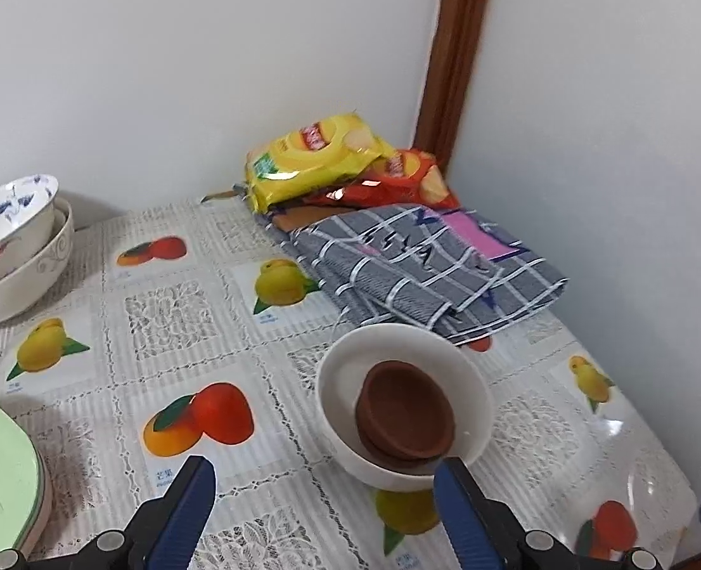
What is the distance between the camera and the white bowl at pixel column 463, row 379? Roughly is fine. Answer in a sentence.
The camera sees the white bowl at pixel column 463, row 379 at a depth of 0.27 m.
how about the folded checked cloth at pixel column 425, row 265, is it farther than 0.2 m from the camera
yes
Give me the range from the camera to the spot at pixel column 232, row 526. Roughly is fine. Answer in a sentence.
In camera coordinates, the spot at pixel column 232, row 526 has a depth of 0.20 m.
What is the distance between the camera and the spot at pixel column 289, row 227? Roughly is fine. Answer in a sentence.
Looking through the camera, the spot at pixel column 289, row 227 is about 0.46 m away.
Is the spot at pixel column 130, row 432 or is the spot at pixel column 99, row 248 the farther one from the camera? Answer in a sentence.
Measured from the camera, the farther of the spot at pixel column 130, row 432 and the spot at pixel column 99, row 248 is the spot at pixel column 99, row 248.
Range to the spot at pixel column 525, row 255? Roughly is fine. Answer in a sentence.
The range from the camera to the spot at pixel column 525, row 255 is 0.44 m.
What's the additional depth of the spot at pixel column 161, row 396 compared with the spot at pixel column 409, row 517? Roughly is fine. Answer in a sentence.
The spot at pixel column 161, row 396 is more remote from the camera than the spot at pixel column 409, row 517 by 0.04 m.
